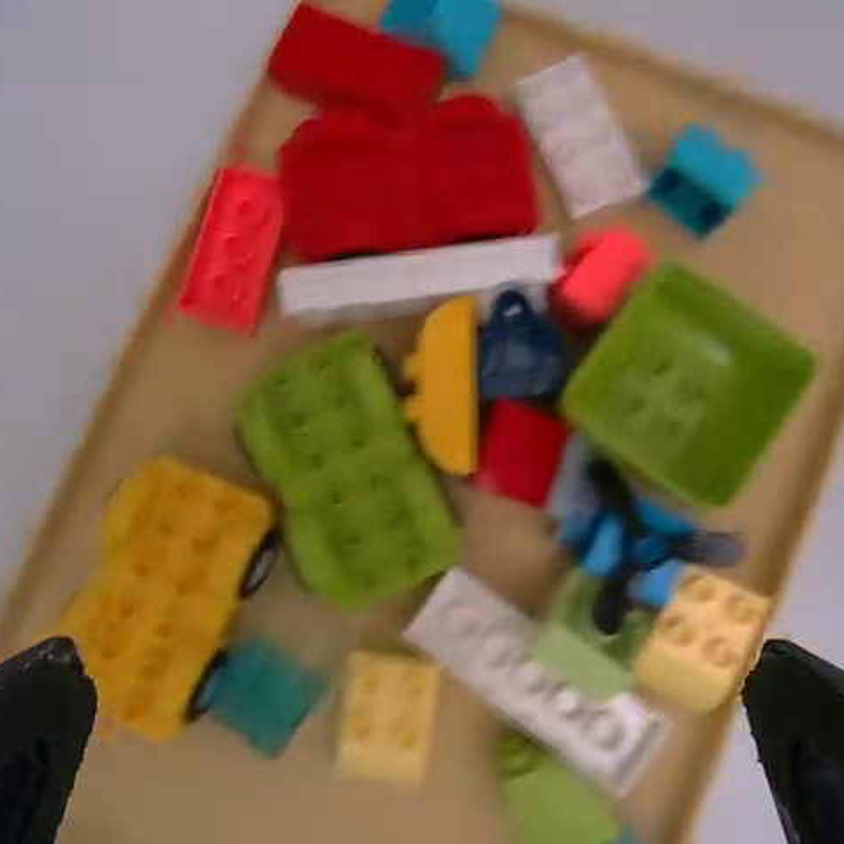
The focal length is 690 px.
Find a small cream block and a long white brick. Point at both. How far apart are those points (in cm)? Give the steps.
Small cream block: pixel (384, 721), depth ≈ 24.7 cm
Long white brick: pixel (538, 676), depth ≈ 25.1 cm
Offset in the image plane ≈ 5.9 cm
Depth offset = 25.1 - 24.7 = 0.4 cm
Distance = √(offset in the image plane² + depth offset²) = √(5.9² + 0.4²) = 5.9 cm
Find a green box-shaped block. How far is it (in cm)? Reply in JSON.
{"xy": [688, 389], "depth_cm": 24.9}
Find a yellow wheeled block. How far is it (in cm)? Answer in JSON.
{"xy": [171, 582], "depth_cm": 25.3}
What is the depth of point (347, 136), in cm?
26.5
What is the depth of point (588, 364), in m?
0.23
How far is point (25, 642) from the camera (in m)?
0.28
